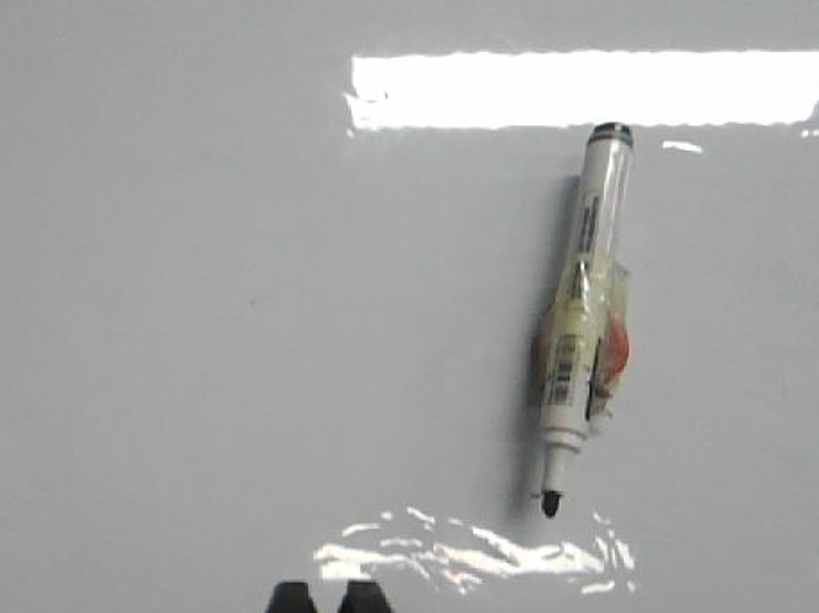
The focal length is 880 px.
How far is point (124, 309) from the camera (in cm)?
28.9
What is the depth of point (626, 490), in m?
0.286
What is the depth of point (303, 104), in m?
0.313
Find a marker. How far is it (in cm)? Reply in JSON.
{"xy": [585, 332], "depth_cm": 27.3}
